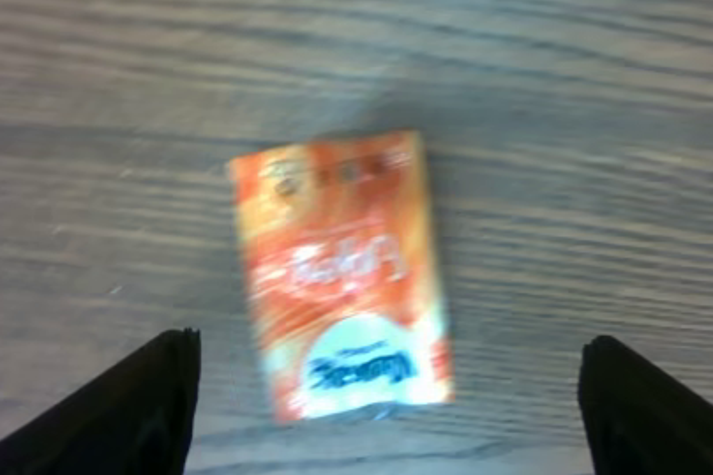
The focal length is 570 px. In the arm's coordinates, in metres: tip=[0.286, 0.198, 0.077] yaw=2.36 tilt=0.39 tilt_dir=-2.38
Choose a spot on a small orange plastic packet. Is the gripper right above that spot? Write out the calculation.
Small orange plastic packet: at (334, 200)
Spot straight below the gripper: (392, 279)
Gap right in the image: about -0.015 m
Gap up in the image: about 0.021 m
Image right, in the arm's axes = (cos(yaw), sin(yaw)) = (cos(2.36), sin(2.36)) = (-0.710, 0.704)
Image up, in the arm's axes = (-sin(yaw), cos(yaw)) = (-0.704, -0.710)
Move = gap right * image right + gap up * image up = -0.015 * (-0.710, 0.704) + 0.021 * (-0.704, -0.710) = (-0.004, -0.025) m
Target = tip + move = (0.286, 0.198) + (-0.004, -0.025) = (0.282, 0.173) m
Length of the move = sqrt((-0.004)^2 + (-0.025)^2) = 0.025 m
Lined up (within 0.02 m)? 0.025 >= 0.02, so no
